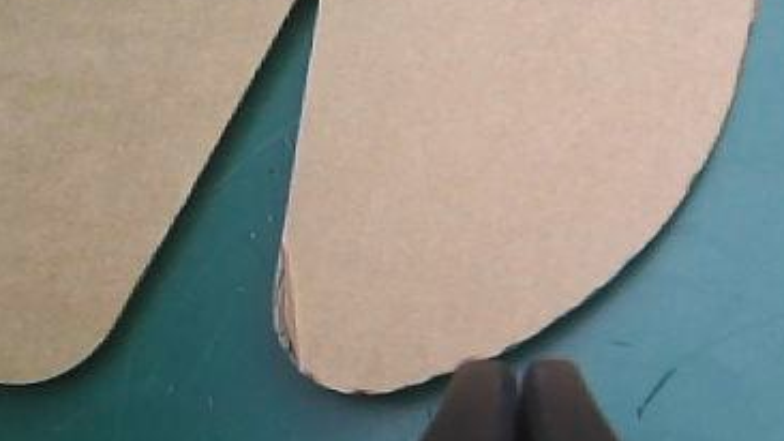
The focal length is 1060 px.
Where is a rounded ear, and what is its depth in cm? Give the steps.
Location: (528, 123)
Edges: (321, 8), (740, 70)
Size in the image = sqrt((740 - 321)**2 + (70 - 8)**2) = 424 px
Physical size ~ 9.2 cm
Depth = focal length * physical size / size in the image = 1060 * 9.2 / 424 = 23.0 cm
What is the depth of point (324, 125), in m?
0.225
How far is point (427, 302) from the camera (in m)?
0.210
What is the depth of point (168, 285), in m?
0.218
